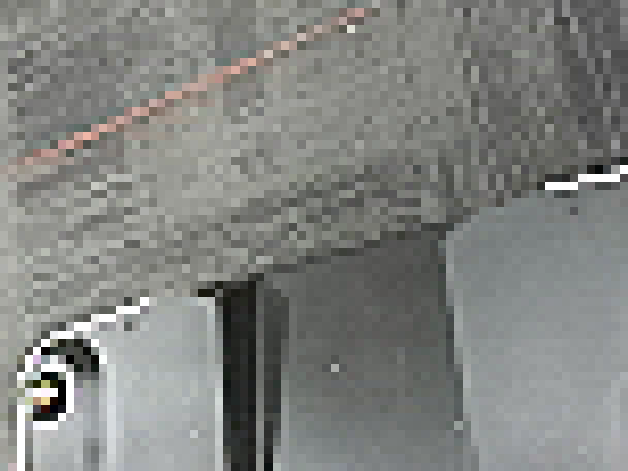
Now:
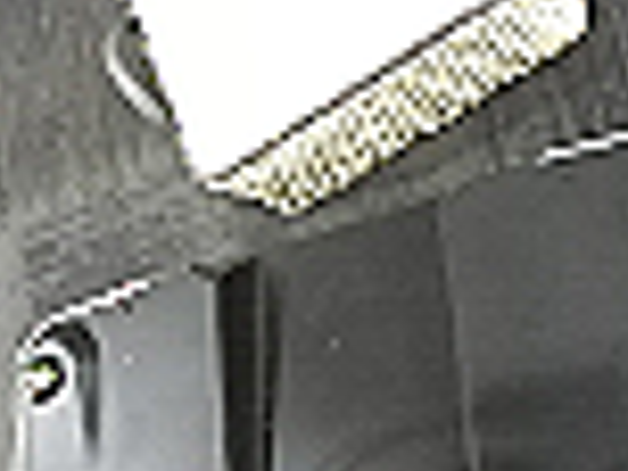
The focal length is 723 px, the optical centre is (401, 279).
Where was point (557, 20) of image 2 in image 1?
out of view
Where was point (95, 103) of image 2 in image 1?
out of view
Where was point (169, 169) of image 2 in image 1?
out of view
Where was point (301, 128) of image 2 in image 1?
out of view
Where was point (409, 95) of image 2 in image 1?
out of view
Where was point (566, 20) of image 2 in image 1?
out of view
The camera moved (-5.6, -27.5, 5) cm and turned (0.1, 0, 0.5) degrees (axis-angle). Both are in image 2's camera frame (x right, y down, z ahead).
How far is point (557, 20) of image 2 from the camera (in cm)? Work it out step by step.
Match in image 1: out of view, so can't triangulate
Depth ≈ 66.6 cm
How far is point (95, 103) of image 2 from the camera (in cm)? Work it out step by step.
Match in image 1: out of view, so can't triangulate
Depth ≈ 99.4 cm
